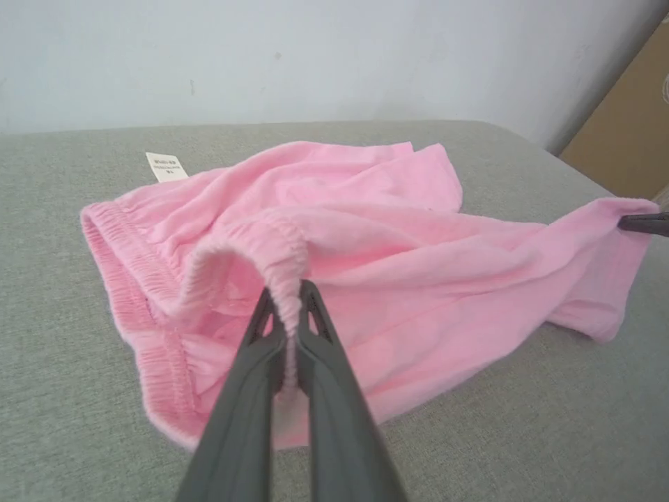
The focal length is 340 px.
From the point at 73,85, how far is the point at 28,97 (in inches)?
2.19

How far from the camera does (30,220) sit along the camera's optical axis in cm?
20.9

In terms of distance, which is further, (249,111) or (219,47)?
(249,111)

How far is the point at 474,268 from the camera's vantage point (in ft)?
0.64

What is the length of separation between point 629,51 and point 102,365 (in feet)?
4.16

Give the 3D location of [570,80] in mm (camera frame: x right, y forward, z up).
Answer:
(576, 873, 418)

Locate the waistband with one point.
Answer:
[284,268]

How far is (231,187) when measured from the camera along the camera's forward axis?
0.24 m

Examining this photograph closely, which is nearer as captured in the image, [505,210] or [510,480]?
[510,480]

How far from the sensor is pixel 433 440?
0.620 ft

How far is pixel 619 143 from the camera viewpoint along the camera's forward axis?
2.913 feet

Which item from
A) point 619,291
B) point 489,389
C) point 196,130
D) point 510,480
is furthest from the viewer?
point 196,130

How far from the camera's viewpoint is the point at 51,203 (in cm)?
22.4

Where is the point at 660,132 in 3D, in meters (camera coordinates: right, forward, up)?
(0.734, 0.809, 0.267)

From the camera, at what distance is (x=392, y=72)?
2.017 ft

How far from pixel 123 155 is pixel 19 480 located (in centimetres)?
25.2

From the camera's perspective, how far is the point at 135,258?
0.18 meters

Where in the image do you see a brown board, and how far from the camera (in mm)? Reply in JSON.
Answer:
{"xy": [659, 104], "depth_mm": 797}

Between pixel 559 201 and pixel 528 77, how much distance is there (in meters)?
0.52
